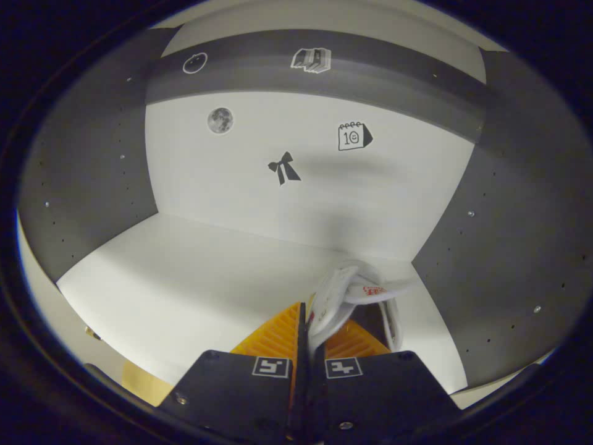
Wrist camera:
1. Can you tell how far the surface at (388, 194) is from the camera?
about 23.4 cm
2. Looking at this photo, would you say the surface at (346, 223) is nearer to the camera than the surface at (182, 305)? (yes/no)
no
3. Please tell me the depth of the surface at (315, 190) as seen from the camera.
about 25.2 cm
4. Of the surface at (304, 251) and the surface at (291, 92), which one is farther from the camera?
the surface at (304, 251)
5. Can you tell how far the surface at (455, 275) is from the camera?
about 17.1 cm
6. The surface at (304, 251) to the surface at (346, 223), how far?
about 7.8 cm
